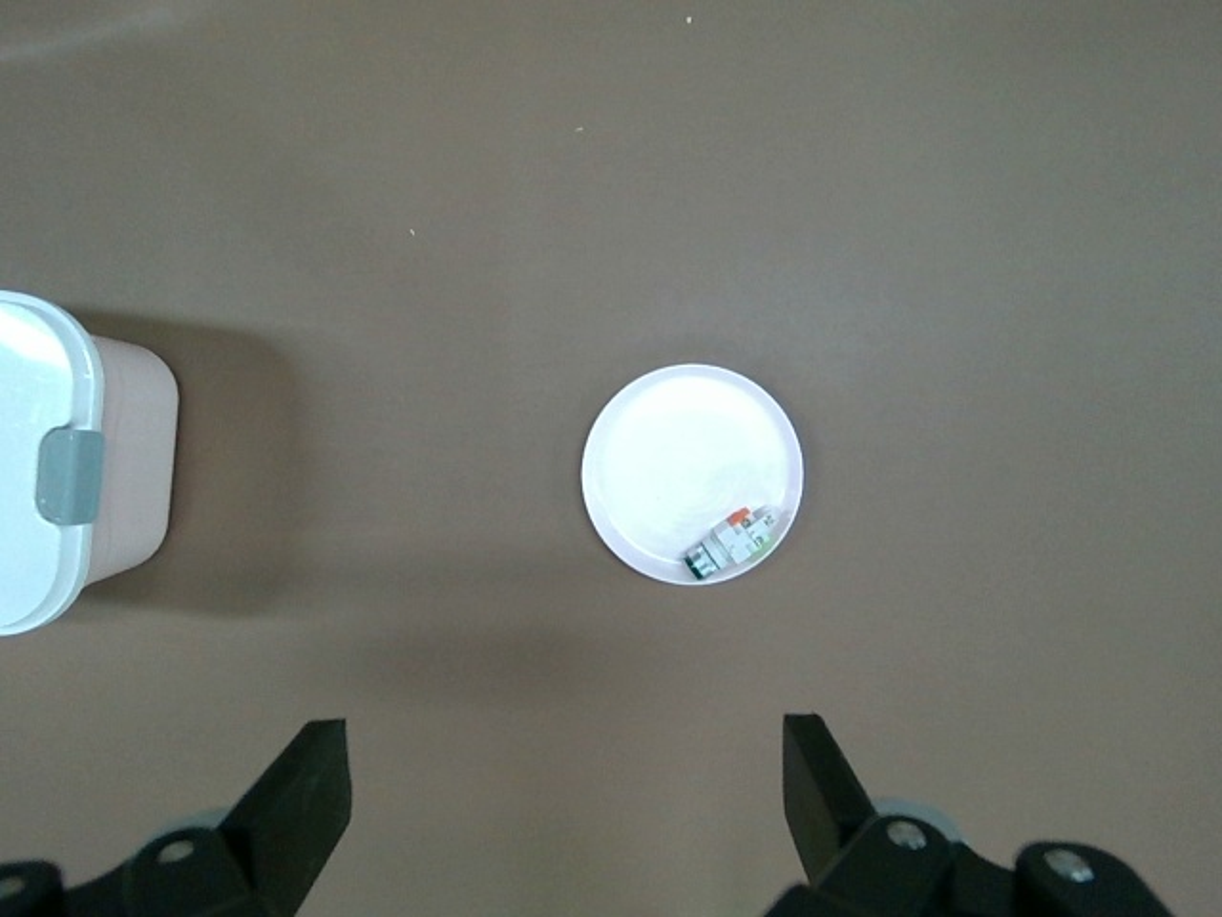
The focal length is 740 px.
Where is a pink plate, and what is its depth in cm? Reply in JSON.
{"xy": [661, 461], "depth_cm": 63.8}
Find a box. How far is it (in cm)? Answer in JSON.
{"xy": [58, 476], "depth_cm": 49.8}
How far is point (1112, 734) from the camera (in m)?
0.63
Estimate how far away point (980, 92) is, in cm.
61.5
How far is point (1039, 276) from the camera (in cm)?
62.0
